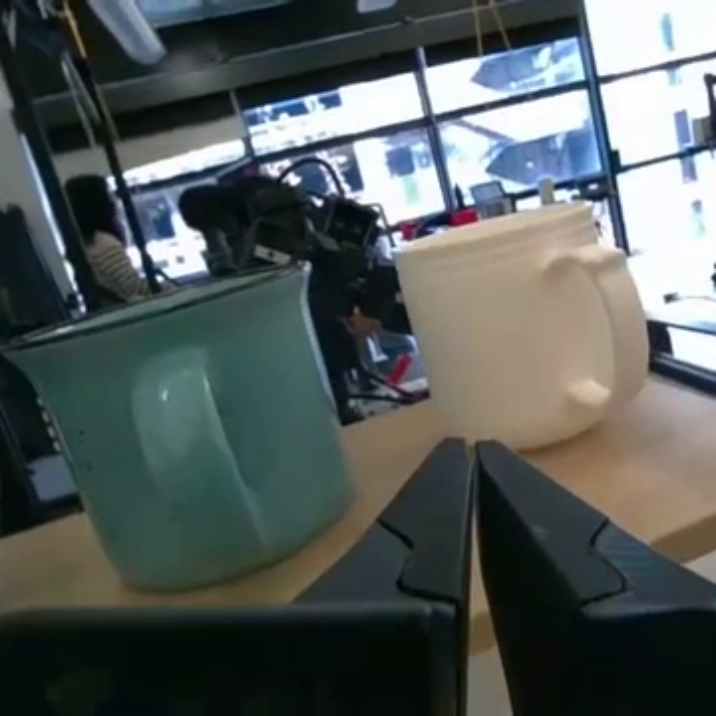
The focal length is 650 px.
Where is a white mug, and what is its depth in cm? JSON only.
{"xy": [522, 297], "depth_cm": 23.7}
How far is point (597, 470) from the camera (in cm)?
23.7
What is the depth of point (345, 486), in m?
0.248
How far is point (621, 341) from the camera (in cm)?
22.0
